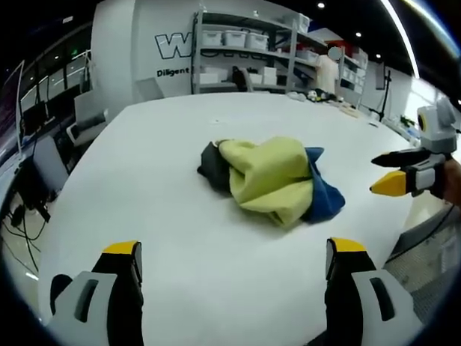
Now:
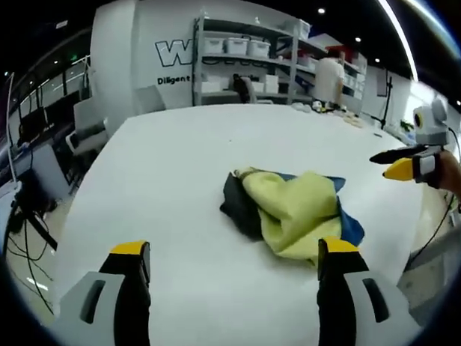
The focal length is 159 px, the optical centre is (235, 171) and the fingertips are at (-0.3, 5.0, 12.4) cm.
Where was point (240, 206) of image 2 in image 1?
[215, 168]
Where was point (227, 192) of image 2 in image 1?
[204, 157]
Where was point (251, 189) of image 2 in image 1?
[224, 152]
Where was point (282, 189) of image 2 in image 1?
[252, 150]
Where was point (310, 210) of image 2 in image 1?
[278, 168]
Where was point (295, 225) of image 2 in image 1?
[260, 179]
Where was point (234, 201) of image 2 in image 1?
[211, 165]
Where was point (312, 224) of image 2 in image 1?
[280, 182]
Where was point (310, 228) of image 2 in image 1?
[279, 186]
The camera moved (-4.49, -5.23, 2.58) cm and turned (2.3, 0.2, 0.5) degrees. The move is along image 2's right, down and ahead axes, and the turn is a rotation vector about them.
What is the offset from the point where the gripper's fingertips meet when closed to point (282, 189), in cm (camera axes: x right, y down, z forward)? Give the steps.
In image 1: (252, 150)
Lens distortion: small
Without the rotation = (252, 150) rotated by (-2.3, -0.2, -0.5) degrees = (251, 156)
Disparity in y = 156 − 189 = -33 px
Pixels from centre = 156 − 171 = -15 px
Depth = (focal length × move down − pixels from centre × move ahead) ÷ disparity = (159 × (-5.23) − (-15) × 2.58) ÷ (-33) = (-831.57 − (-38.7)) ÷ (-33) = -792.87 ÷ (-33) = 24.0 cm
Right of the camera ≈ 7.4 cm
Down from the camera ≈ 2.8 cm
Offset = (right, down, depth) − fingertips = (7.4, 2.8, 24.0) − (-0.3, 5.0, 12.4) = (7.7, -2.2, 11.6) cm
Between the fingers? no
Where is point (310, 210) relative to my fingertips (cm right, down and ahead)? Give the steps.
In image 1: (278, 168)
Lens distortion: too large to triangulate
Estimated depth ≈ 18.8 cm
Right of the camera ≈ 10.0 cm
Down from the camera ≈ 5.2 cm
Offset = (right, down, depth) − fingertips = (10.0, 5.2, 18.8) − (-0.3, 5.0, 12.4) = (10.3, 0.2, 6.4) cm
Between the fingers? no
